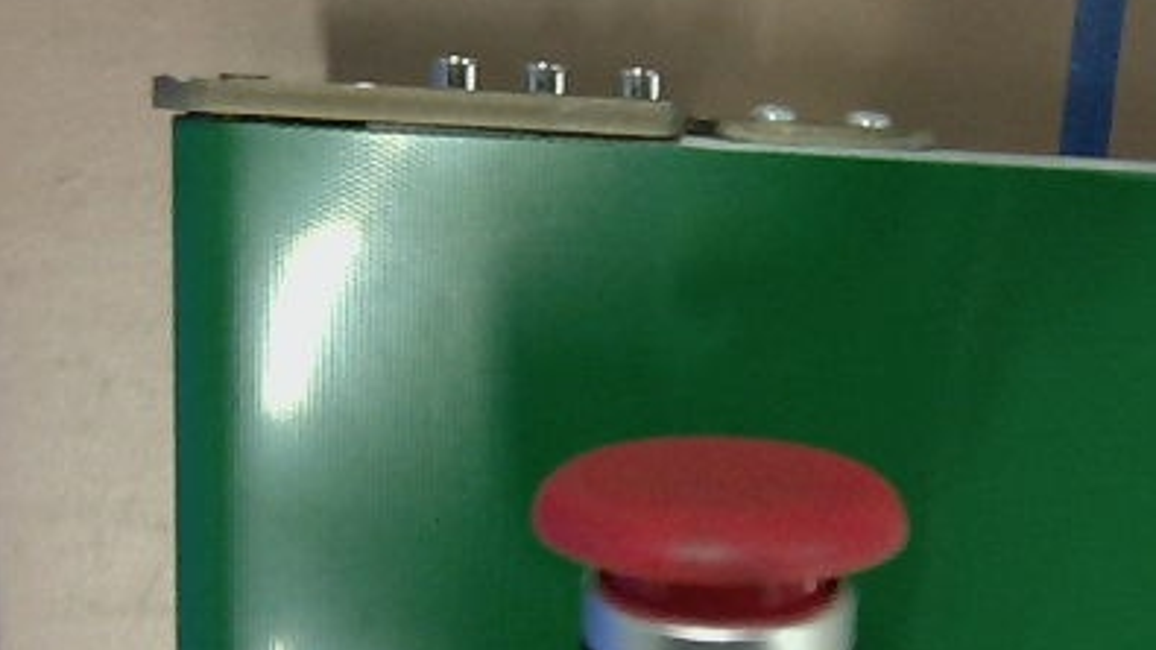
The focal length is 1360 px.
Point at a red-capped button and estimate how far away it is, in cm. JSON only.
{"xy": [750, 516], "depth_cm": 13.0}
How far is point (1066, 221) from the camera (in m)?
0.211
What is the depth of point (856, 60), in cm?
27.3
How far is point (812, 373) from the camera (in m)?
0.216
